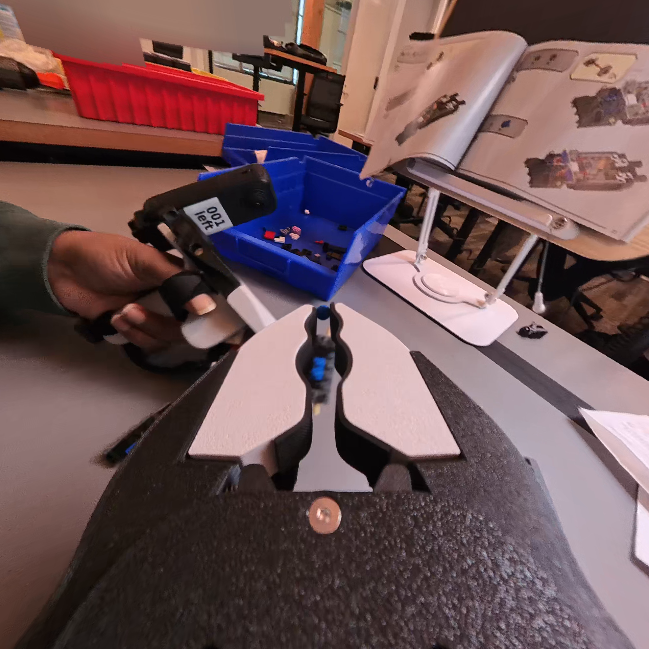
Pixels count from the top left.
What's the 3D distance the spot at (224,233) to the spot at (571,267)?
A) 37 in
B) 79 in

B)

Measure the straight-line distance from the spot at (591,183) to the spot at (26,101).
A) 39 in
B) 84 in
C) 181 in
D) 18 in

A)

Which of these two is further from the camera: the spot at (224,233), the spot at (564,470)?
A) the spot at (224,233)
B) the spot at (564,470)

A)

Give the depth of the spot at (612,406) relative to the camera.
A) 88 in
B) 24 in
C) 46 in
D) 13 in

D)

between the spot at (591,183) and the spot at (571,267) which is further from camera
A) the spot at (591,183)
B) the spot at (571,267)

B)

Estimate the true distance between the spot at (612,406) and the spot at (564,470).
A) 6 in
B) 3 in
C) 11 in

A)

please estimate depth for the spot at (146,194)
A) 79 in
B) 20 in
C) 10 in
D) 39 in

B)

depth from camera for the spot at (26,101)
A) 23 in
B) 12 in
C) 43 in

A)

